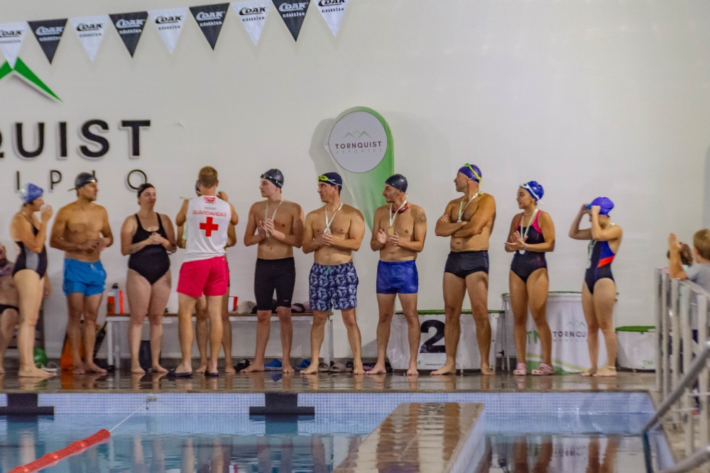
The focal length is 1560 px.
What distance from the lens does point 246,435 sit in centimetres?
1114

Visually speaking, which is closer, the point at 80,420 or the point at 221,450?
the point at 221,450

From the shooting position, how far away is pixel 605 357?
14.9m

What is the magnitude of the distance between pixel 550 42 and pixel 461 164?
1.67 metres

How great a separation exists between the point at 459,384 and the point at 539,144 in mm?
4705

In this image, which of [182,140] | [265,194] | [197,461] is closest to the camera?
[197,461]

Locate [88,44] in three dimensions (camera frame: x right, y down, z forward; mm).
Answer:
(-3215, -2321, 18766)

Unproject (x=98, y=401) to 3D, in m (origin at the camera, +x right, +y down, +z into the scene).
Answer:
(-2.15, 1.38, 13.05)

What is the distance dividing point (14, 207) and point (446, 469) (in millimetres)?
12619

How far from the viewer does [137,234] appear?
15.6 metres

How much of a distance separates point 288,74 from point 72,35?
109 inches

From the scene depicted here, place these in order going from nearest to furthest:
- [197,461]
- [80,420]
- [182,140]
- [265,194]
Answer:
[197,461] → [80,420] → [265,194] → [182,140]

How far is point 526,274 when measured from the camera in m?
14.8

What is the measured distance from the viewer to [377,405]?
1254 centimetres

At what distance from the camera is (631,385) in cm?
1291

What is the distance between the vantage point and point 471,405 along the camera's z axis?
36.0 feet

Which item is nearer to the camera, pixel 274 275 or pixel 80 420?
pixel 80 420

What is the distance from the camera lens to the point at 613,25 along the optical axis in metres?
16.9

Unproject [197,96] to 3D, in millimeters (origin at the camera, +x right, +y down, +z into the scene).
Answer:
(-1878, -1663, 18500)

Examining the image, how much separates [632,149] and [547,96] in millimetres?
1109

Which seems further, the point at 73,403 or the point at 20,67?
the point at 20,67

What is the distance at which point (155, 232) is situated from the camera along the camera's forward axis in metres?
15.6

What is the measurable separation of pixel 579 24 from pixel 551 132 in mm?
1223
